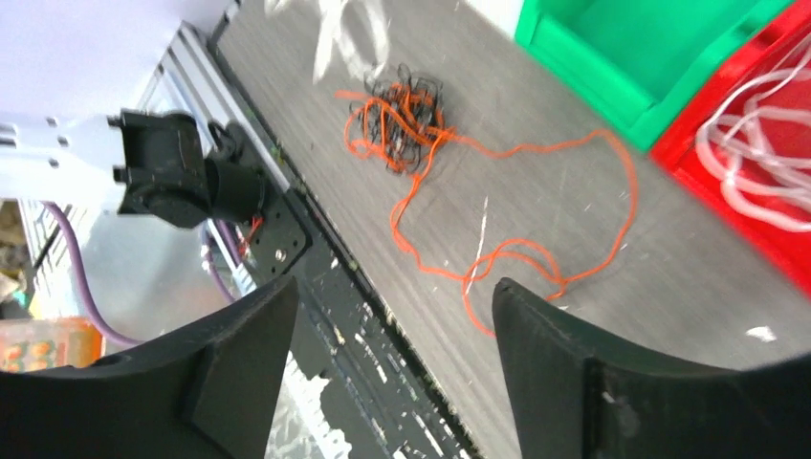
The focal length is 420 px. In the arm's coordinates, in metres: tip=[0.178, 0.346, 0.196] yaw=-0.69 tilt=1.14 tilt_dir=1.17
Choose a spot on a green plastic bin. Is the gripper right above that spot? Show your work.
Green plastic bin: at (634, 52)
Going straight down, the gripper lands at: (525, 296)
Offset right in the picture ≈ 0.085 m
Offset up in the picture ≈ 0.158 m
Picture right, in the arm's axes = (cos(yaw), sin(yaw)) = (cos(-0.69), sin(-0.69)) = (0.771, -0.637)
Picture up, in the arm's axes = (-sin(yaw), cos(yaw)) = (0.637, 0.771)
Move = offset right × picture right + offset up × picture up = 0.085 × (0.771, -0.637) + 0.158 × (0.637, 0.771) = (0.166, 0.068) m
New position = tip + move = (0.178, 0.346) + (0.166, 0.068) = (0.344, 0.414) m
Distance to move = √(0.166² + 0.068²) = 0.179 m
Lined up (within 0.02 m)? 0.179 ≥ 0.02, so no
